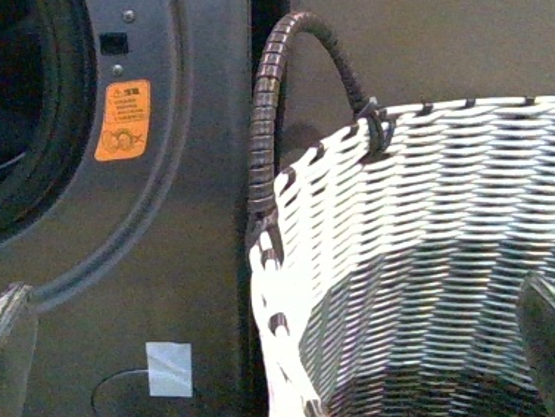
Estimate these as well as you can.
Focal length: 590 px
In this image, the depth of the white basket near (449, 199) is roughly 0.457 meters.
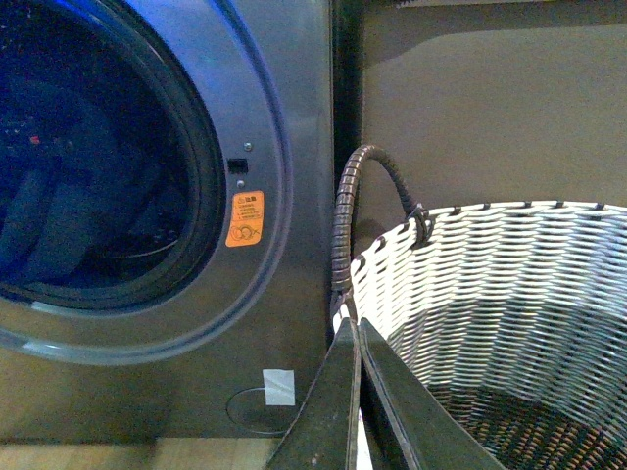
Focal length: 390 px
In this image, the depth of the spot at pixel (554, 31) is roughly 0.317 meters.
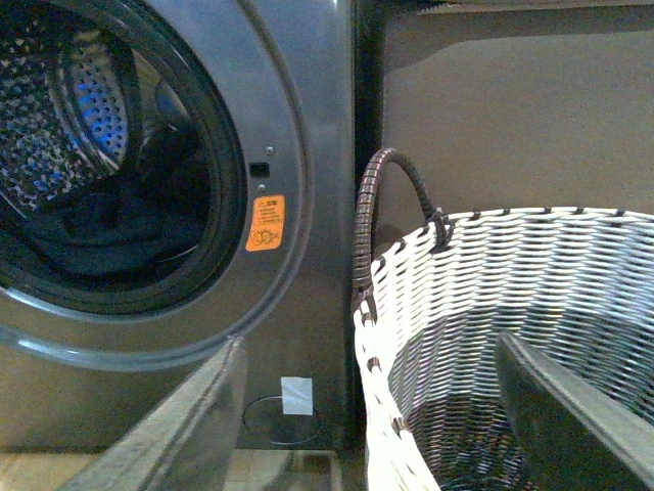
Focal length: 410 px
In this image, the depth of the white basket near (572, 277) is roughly 0.444 meters.
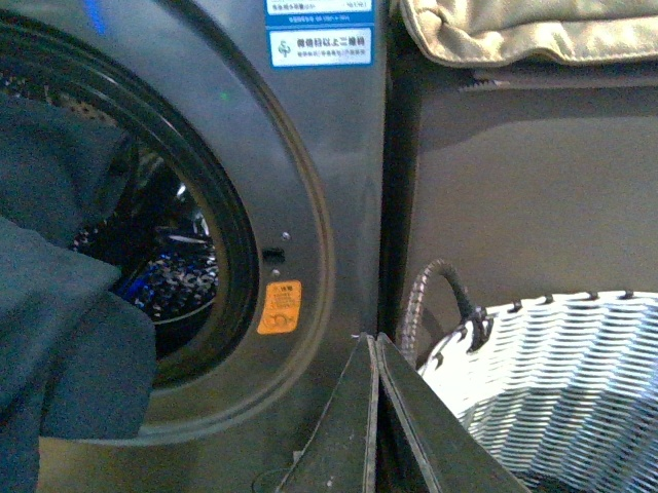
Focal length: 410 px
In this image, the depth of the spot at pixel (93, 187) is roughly 0.331 meters.
